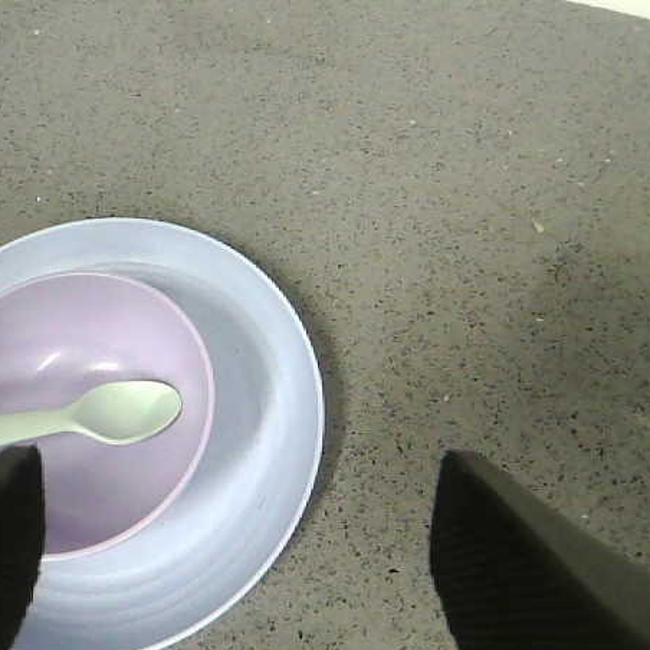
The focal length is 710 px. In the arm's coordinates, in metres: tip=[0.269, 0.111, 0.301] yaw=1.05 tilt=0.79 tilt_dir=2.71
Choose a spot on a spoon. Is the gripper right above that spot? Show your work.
Spoon: at (118, 413)
Spot straight below the gripper: (278, 587)
Offset right in the picture ≈ -0.076 m
Offset up in the picture ≈ 0.079 m
Picture right, in the arm's axes = (cos(yaw), sin(yaw)) = (cos(1.05), sin(1.05)) = (0.498, 0.867)
Picture up, in the arm's axes = (-sin(yaw), cos(yaw)) = (-0.867, 0.498)
Move = offset right × picture right + offset up × picture up = -0.076 × (0.498, 0.867) + 0.079 × (-0.867, 0.498) = (-0.106, -0.027) m
New position = tip + move = (0.269, 0.111) + (-0.106, -0.027) = (0.163, 0.084) m
Length of the move = √((-0.106)² + (-0.027)²) = 0.109 m
Lined up (within 0.02 m)? 0.109 ≥ 0.02, so no
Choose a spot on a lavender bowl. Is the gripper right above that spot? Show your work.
Lavender bowl: at (63, 334)
Spot straight below the gripper: (278, 587)
Offset right in the picture ≈ -0.109 m
Offset up in the picture ≈ 0.121 m
Picture right, in the arm's axes = (cos(yaw), sin(yaw)) = (cos(1.05), sin(1.05)) = (0.498, 0.867)
Picture up, in the arm's axes = (-sin(yaw), cos(yaw)) = (-0.867, 0.498)
Move = offset right × picture right + offset up × picture up = -0.109 × (0.498, 0.867) + 0.121 × (-0.867, 0.498) = (-0.159, -0.034) m
New position = tip + move = (0.269, 0.111) + (-0.159, -0.034) = (0.110, 0.077) m
Length of the move = √((-0.159)² + (-0.034)²) = 0.163 m
Lined up (within 0.02 m)? 0.163 ≥ 0.02, so no
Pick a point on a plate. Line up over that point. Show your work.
Plate: at (111, 604)
Spot straight below the gripper: (278, 587)
Offset right in the picture ≈ -0.075 m
Offset up in the picture ≈ -0.007 m
Picture right, in the arm's axes = (cos(yaw), sin(yaw)) = (cos(1.05), sin(1.05)) = (0.498, 0.867)
Picture up, in the arm's axes = (-sin(yaw), cos(yaw)) = (-0.867, 0.498)
Move = offset right × picture right + offset up × picture up = -0.075 × (0.498, 0.867) + (-0.007) × (-0.867, 0.498) = (-0.031, -0.069) m
New position = tip + move = (0.269, 0.111) + (-0.031, -0.069) = (0.238, 0.042) m
Length of the move = √((-0.031)² + (-0.069)²) = 0.076 m
Lined up before the move (within 0.02 m)? 0.076 ≥ 0.02, so no
